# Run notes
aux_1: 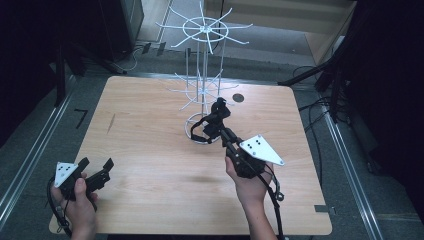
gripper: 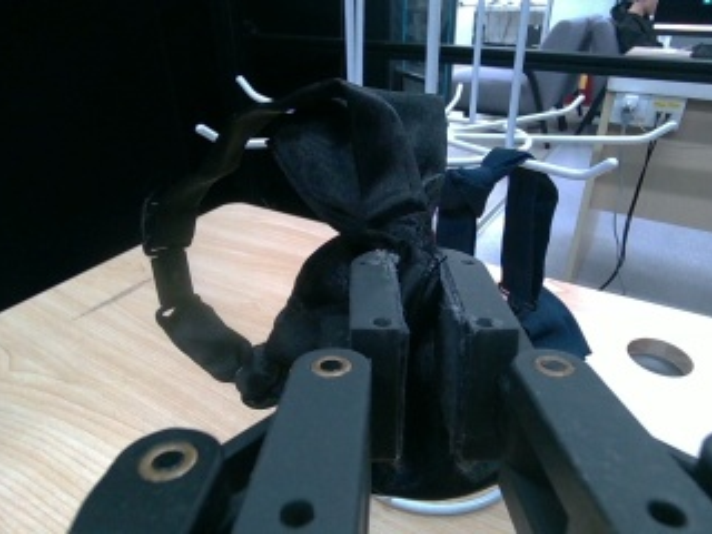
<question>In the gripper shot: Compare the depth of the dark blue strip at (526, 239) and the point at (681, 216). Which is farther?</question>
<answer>the point at (681, 216)</answer>
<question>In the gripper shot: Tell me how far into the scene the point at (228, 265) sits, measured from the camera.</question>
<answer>21.0 in</answer>
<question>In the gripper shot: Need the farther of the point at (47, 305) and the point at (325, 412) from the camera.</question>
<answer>the point at (47, 305)</answer>
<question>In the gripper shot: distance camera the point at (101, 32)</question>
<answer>42.7 in</answer>
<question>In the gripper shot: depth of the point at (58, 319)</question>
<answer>17.9 in</answer>
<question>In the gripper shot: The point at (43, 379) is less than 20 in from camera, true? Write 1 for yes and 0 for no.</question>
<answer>1</answer>
